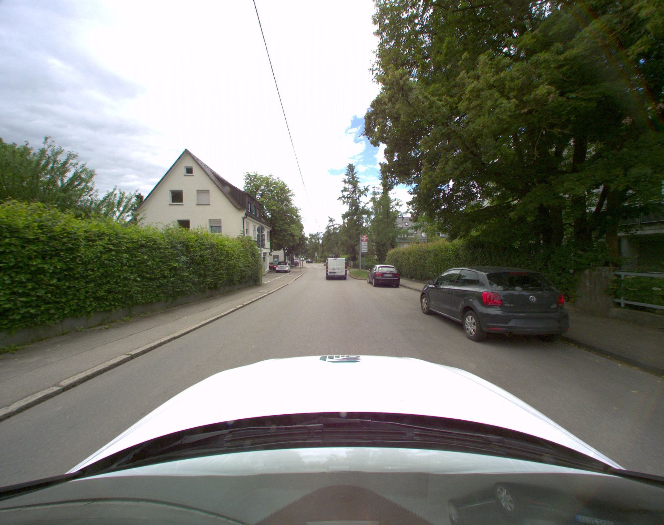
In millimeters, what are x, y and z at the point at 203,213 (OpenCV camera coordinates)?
(-12512, -4377, 23290)

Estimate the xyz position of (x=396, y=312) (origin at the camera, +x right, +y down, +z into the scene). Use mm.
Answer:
(1823, 1541, 7516)

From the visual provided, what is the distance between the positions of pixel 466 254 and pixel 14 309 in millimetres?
13730

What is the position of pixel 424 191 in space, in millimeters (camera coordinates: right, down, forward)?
(2138, -1684, 6071)

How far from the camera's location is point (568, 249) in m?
6.71

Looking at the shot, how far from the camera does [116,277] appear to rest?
20.2 ft

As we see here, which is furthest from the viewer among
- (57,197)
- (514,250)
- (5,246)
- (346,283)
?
(346,283)

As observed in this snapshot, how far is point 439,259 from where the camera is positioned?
1416 cm

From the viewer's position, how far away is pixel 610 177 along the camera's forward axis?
4.85 m

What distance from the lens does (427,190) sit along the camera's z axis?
6246mm

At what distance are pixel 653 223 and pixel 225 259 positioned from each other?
18.0m

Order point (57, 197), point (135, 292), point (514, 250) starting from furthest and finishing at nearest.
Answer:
point (57, 197) → point (514, 250) → point (135, 292)

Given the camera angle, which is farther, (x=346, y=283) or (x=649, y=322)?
(x=346, y=283)

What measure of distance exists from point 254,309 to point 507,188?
9.32 metres

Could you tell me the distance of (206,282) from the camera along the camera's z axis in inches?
401

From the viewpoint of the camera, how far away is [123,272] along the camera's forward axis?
629 centimetres

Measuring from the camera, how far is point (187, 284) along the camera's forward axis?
8887 millimetres

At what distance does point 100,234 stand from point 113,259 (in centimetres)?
64

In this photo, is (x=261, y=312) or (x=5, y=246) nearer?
(x=5, y=246)

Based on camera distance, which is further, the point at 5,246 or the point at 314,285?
the point at 314,285

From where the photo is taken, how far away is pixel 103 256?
568cm

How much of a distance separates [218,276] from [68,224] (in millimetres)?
6128

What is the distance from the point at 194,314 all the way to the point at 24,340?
326 centimetres
